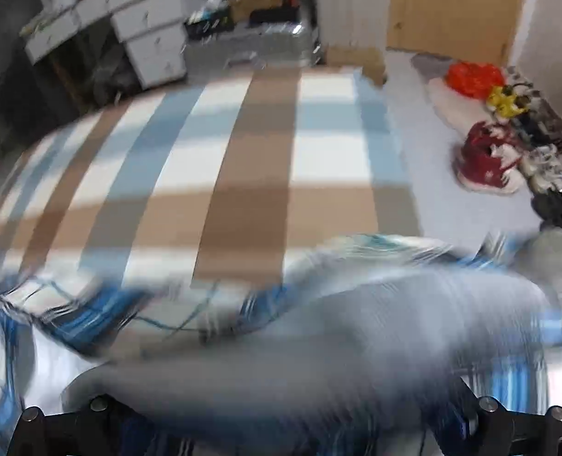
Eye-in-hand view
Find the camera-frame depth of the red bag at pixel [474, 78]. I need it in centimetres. Its depth is about 95.4 cm.
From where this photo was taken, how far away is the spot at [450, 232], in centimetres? 69.8 cm, roughly.
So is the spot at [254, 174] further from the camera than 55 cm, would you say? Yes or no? No.
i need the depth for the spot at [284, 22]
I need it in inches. The camera is 31.5 in from the spot at [284, 22].
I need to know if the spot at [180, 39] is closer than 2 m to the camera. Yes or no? Yes.
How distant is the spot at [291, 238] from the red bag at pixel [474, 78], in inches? About 52.4 in, straight-line.
